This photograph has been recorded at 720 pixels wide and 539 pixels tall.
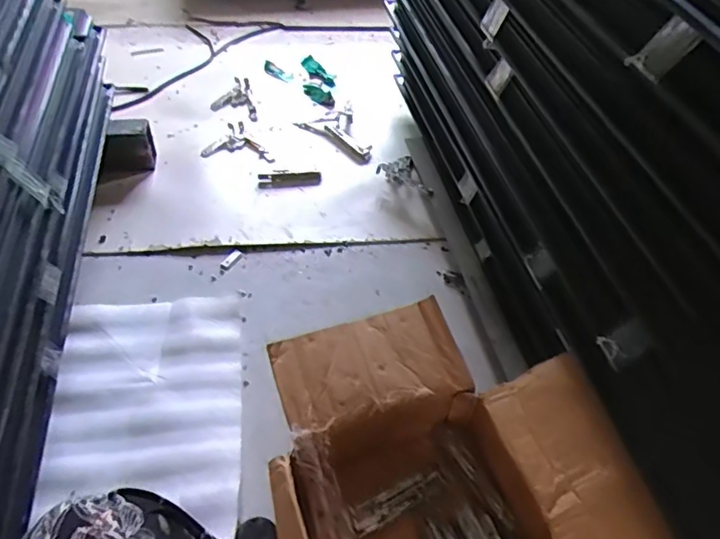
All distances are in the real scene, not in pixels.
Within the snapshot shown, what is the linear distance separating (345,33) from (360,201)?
76.6 centimetres

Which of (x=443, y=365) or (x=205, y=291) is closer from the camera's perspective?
(x=443, y=365)

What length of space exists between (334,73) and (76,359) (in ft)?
3.37

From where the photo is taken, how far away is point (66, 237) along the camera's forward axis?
0.88 meters

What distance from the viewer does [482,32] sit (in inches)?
33.80

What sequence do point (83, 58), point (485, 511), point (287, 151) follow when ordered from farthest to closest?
point (287, 151)
point (83, 58)
point (485, 511)

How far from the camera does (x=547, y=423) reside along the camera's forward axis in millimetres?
734

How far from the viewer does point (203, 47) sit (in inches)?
63.67

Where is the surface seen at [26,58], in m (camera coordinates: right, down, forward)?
(-0.478, -0.302, 0.794)

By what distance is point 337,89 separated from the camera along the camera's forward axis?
58.91 inches

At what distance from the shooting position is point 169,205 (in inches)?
46.12

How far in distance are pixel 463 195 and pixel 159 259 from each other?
0.61 meters

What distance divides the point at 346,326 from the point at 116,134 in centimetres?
75.6

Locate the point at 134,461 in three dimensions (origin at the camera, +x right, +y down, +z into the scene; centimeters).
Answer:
(-33.2, 28.4, 81.7)

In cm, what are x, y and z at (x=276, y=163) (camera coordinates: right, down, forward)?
(-19.6, -25.1, 130.7)

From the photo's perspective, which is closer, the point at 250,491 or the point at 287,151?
the point at 250,491

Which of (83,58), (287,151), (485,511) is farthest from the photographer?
(287,151)

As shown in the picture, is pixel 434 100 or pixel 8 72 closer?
pixel 8 72

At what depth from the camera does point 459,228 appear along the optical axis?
1116 millimetres

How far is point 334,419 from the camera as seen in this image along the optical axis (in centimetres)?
73.6

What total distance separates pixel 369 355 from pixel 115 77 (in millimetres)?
1049

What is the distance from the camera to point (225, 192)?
1.21 m

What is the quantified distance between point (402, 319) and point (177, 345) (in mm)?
408
